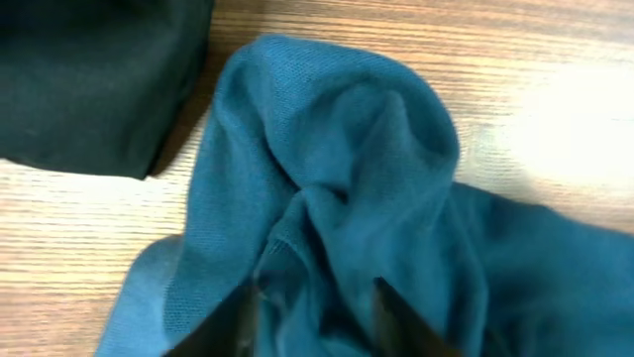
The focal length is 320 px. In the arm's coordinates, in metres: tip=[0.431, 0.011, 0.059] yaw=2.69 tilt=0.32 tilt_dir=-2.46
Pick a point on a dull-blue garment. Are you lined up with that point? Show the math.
Dull-blue garment: pixel (329, 207)
Where the gripper would land: (304, 252)
Gap right in the picture ≈ 0.010 m
Gap up in the picture ≈ 0.017 m
Picture right, in the arm's axes = (cos(yaw), sin(yaw)) = (cos(2.69), sin(2.69)) = (-0.900, 0.436)
Picture up, in the arm's axes = (-sin(yaw), cos(yaw)) = (-0.436, -0.900)
Move = gap right × picture right + gap up × picture up = 0.010 × (-0.900, 0.436) + 0.017 × (-0.436, -0.900) = (-0.016, -0.011) m
Goal = tip + move = (0.431, 0.011) + (-0.016, -0.011) = (0.415, 0.000) m
Length of the move = √((-0.016)² + (-0.011)²) = 0.019 m
Lined up (within 0.02 m)? 0.019 < 0.02, so yes
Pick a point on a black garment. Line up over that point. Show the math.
Black garment: pixel (102, 58)
Where the gripper would land: (304, 252)
Gap right in the picture ≈ -0.062 m
Gap up in the picture ≈ 0.068 m
Picture right, in the arm's axes = (cos(yaw), sin(yaw)) = (cos(2.69), sin(2.69)) = (-0.900, 0.436)
Picture up, in the arm's axes = (-sin(yaw), cos(yaw)) = (-0.436, -0.900)
Move = gap right × picture right + gap up × picture up = -0.062 × (-0.900, 0.436) + 0.068 × (-0.436, -0.900) = (0.026, -0.088) m
Goal = tip + move = (0.431, 0.011) + (0.026, -0.088) = (0.457, -0.077) m
Length of the move = √(0.026² + (-0.088)²) = 0.092 m
Lined up before moving (within 0.02 m)? 0.092 ≥ 0.02, so no
